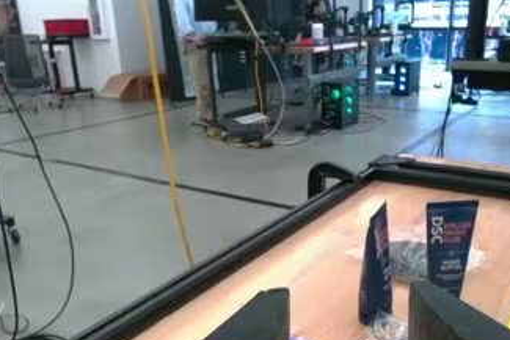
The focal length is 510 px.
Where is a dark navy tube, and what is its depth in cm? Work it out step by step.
Location: (454, 213)
Edges: (427, 248), (469, 248)
Size in the image = 469 - 427 = 42 px
Real size ≈ 3.7 cm
Depth = focal length × real size / size in the image = 510 × 3.7 / 42 = 44.9 cm
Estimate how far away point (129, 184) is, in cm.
357.0
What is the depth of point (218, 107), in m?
5.268
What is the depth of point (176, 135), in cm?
492.7
